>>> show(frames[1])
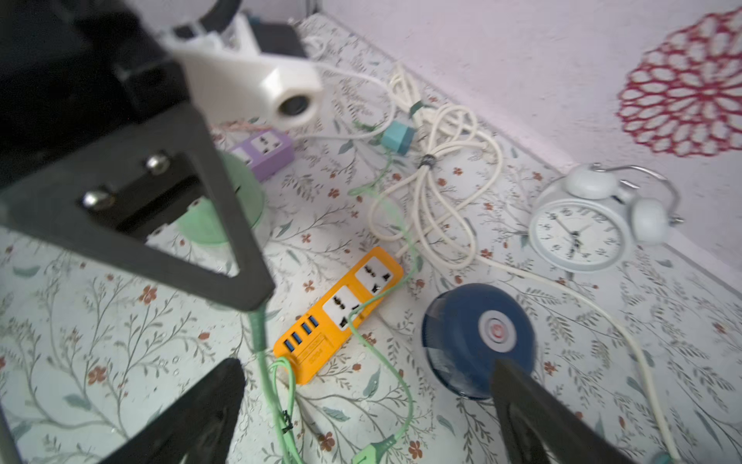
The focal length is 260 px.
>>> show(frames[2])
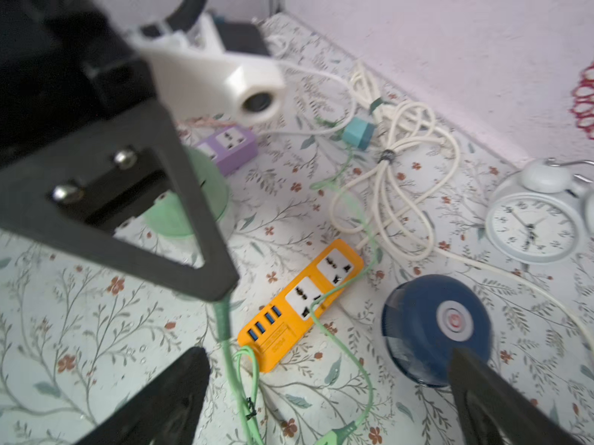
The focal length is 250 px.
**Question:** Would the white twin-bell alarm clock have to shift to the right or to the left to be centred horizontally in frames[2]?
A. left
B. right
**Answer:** A

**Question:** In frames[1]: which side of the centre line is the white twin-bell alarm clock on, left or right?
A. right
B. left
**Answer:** A

